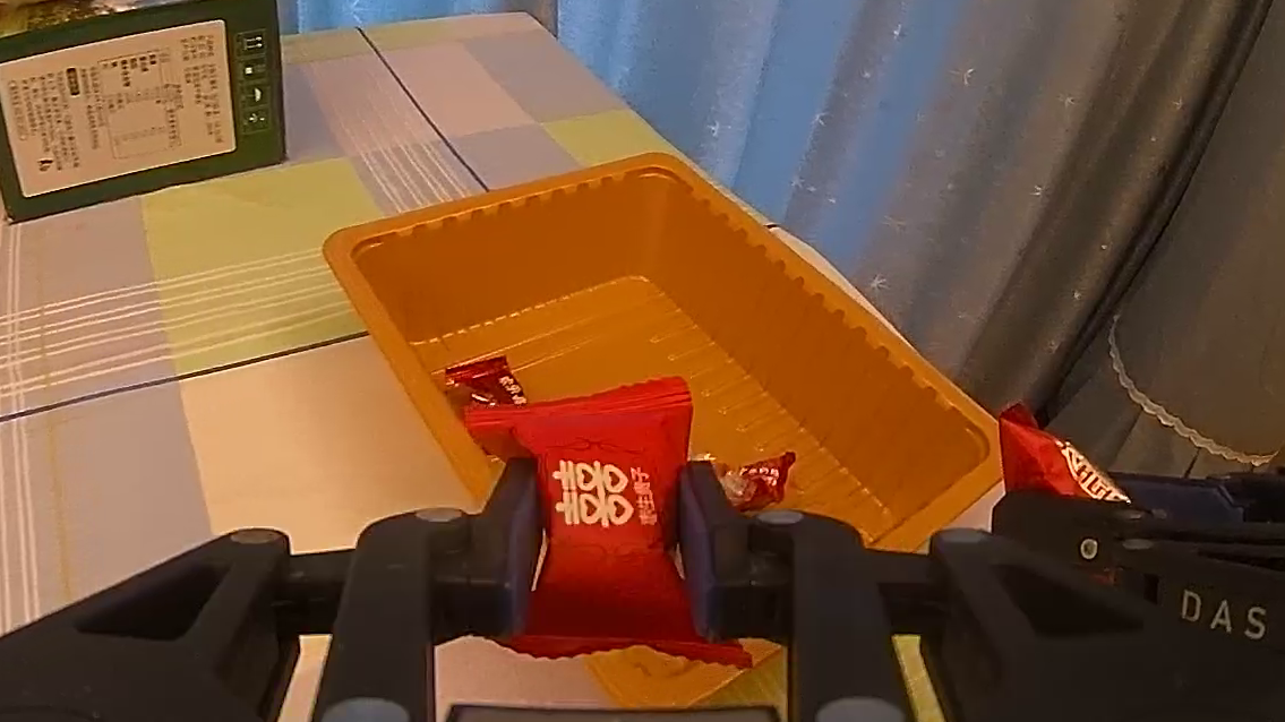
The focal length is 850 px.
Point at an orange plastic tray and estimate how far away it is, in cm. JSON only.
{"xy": [626, 269], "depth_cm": 49.9}
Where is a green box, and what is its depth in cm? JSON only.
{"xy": [129, 86], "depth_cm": 45.3}
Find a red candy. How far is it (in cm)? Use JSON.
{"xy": [1035, 458], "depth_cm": 20.4}
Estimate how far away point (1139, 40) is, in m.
1.032
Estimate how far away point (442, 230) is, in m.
0.417
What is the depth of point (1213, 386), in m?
1.002
